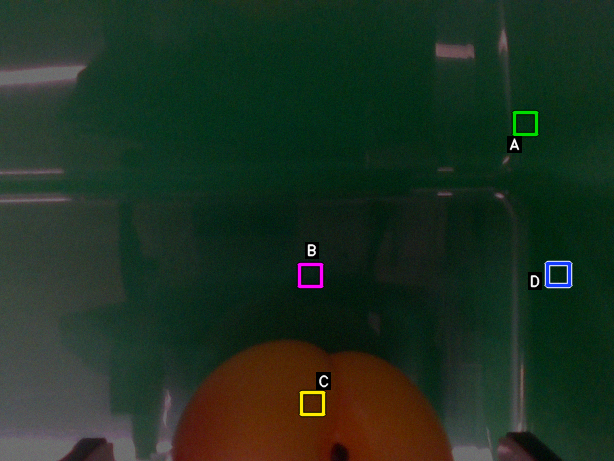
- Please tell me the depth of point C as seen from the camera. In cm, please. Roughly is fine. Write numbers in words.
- Twelve centimetres.
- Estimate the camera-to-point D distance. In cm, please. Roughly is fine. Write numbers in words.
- Fifteen centimetres.
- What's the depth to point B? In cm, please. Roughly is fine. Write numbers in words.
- Sixteen centimetres.
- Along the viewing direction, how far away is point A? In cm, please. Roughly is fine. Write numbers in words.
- Sixteen centimetres.
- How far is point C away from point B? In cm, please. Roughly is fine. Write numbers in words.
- Five centimetres.
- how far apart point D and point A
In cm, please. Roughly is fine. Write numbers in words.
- Four centimetres.
